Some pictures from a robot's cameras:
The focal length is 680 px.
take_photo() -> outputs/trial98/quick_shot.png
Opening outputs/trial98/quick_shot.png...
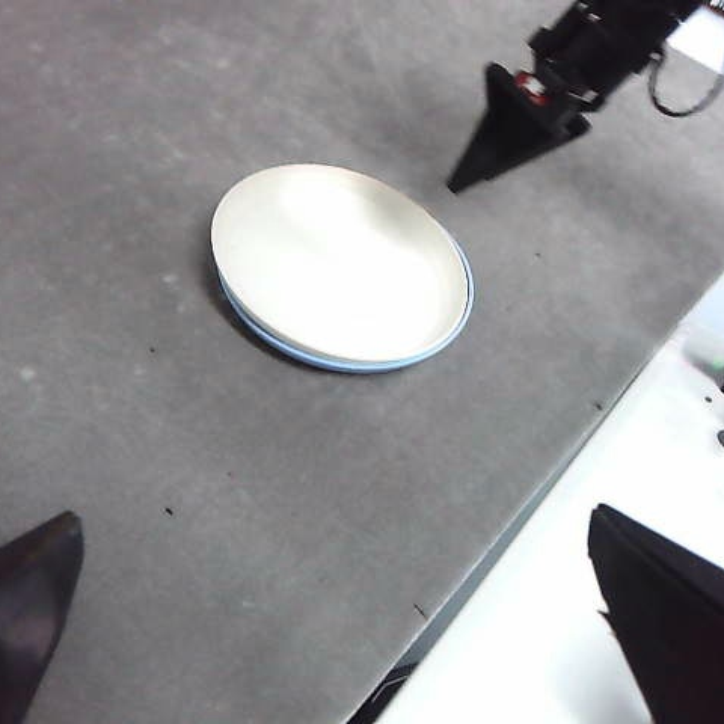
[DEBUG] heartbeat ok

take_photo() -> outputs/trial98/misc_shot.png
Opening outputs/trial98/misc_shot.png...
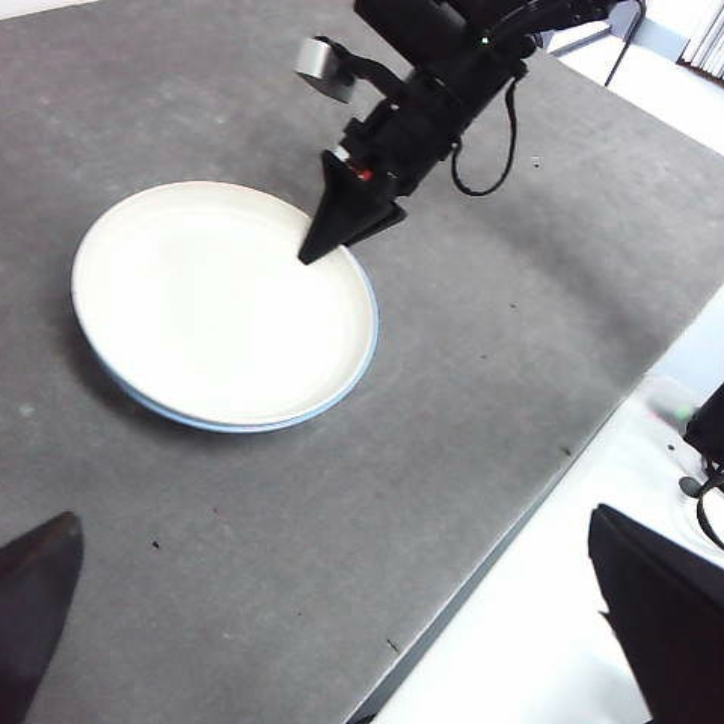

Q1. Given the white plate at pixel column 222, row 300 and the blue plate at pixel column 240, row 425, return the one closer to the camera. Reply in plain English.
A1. The nearer one is the blue plate.

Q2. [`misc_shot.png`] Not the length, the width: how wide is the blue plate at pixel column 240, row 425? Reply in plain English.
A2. I'd put it at 22 centimetres.

